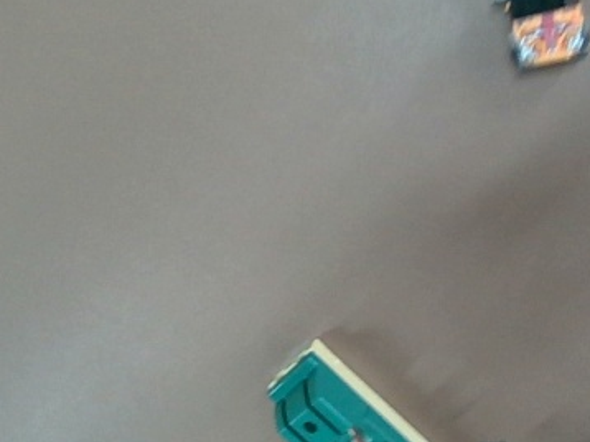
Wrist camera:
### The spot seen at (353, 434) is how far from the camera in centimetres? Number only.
38.5

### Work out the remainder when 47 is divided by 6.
The remainder is 5.

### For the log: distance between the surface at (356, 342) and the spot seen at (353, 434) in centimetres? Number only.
5.8

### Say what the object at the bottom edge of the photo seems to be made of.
It seems to be made of hard plastic.

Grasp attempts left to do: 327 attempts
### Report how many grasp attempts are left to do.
There are 327 grasp attempts left to do.

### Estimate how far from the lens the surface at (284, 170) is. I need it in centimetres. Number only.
39.0

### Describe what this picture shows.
A plain greyish-brown surface with a teal, cream-edged object cut off by the bottom edge and a small blurry orange and black item in the top right corner.

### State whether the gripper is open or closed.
I can't tell, because no gripper fingers are clearly visible in the photo.

